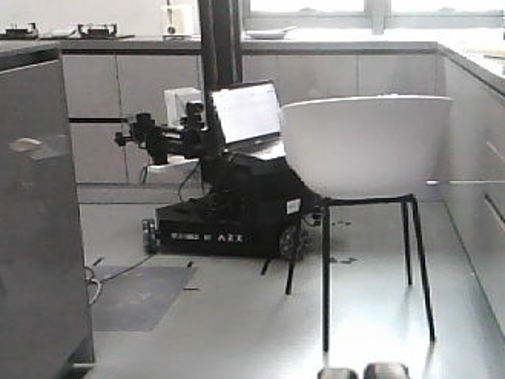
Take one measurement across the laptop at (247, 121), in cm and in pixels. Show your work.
Physical span: about 29.2 cm
Endpoints: (244, 84), (250, 154)
Span in pixels = sqrt((250 - 244)^2 + (154 - 84)^2) = 70 px
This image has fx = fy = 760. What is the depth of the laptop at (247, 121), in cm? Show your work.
Depth = focal length * physical span / span in pixels = 760 * 29.2 / 70 = 317.0 cm
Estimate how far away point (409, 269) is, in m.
2.948
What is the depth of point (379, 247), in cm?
330.3
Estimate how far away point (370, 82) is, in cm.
399.8
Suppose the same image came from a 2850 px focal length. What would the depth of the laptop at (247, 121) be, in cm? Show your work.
Depth = focal length * physical span / span in pixels = 2850 * 29.2 / 70 = 1188.9 cm
